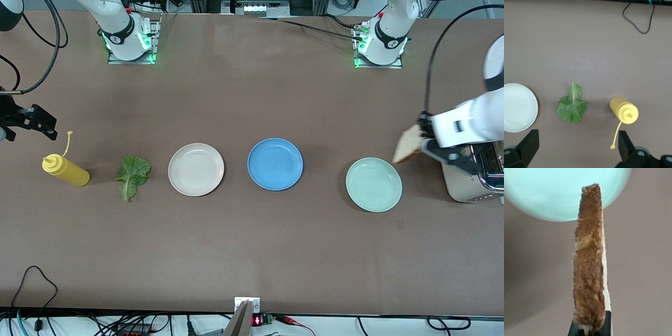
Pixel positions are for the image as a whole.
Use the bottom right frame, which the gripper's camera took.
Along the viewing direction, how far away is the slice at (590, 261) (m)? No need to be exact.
0.14 m
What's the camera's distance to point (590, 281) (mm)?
132 mm
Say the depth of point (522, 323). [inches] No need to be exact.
23 in
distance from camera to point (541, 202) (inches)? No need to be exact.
18 in
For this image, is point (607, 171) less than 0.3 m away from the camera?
no
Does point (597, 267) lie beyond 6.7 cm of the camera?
yes
